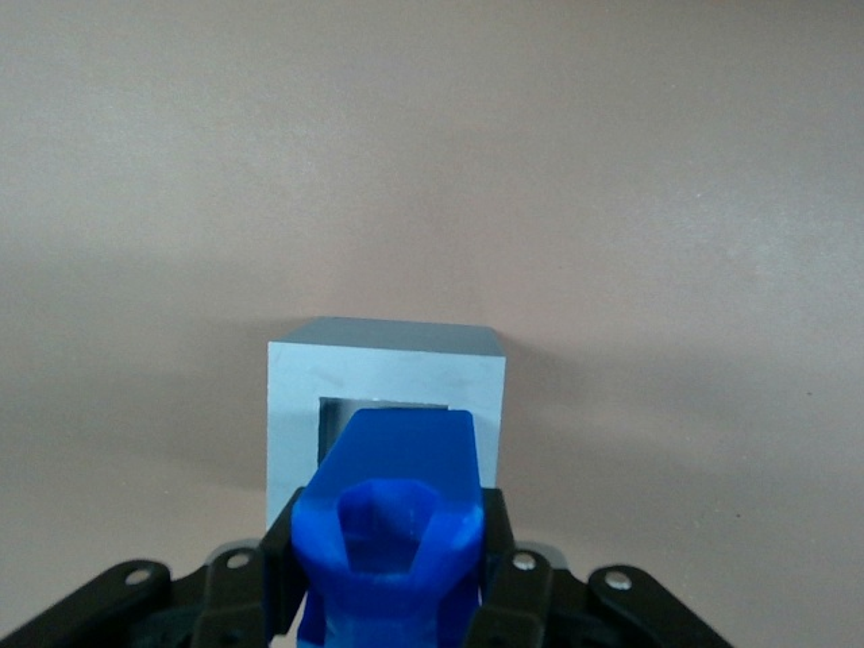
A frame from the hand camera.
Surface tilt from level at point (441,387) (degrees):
2
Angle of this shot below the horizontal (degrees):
82
